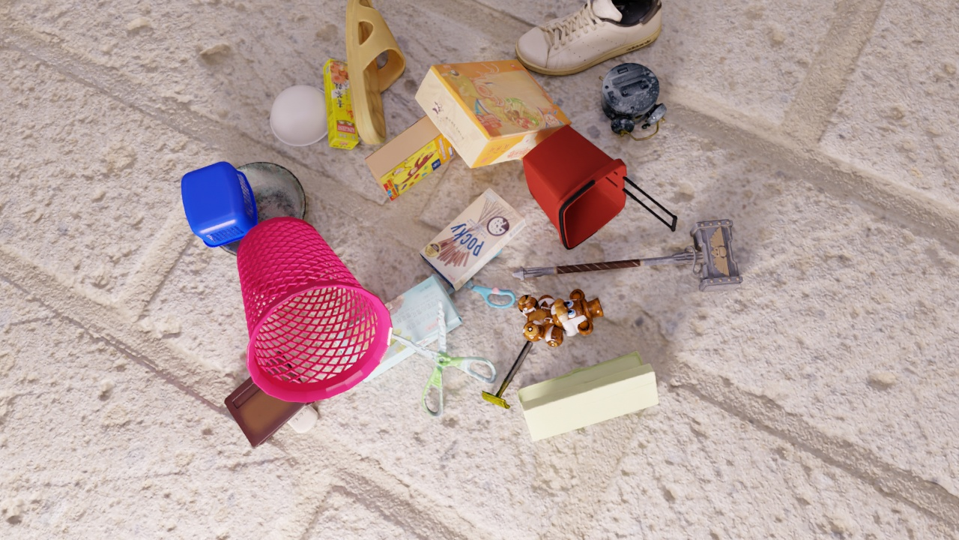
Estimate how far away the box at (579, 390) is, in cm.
95.5
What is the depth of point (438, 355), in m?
0.963
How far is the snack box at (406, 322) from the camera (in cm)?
99.9
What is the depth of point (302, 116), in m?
1.099
